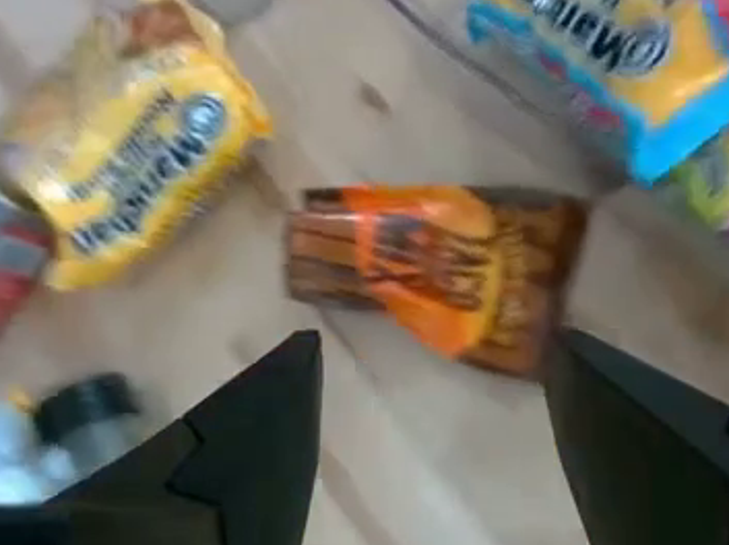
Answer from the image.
> The ramen packet at (x=451, y=257), left of the hand or right of it?
The ramen packet at (x=451, y=257) lies to the gripper's right.
> How far forward until the jaws are level with the ramen packet at (x=451, y=257) in centimetres? No need to be exact.
The approach-axis offset between the TCP and the ramen packet at (x=451, y=257) is 16 centimeters.
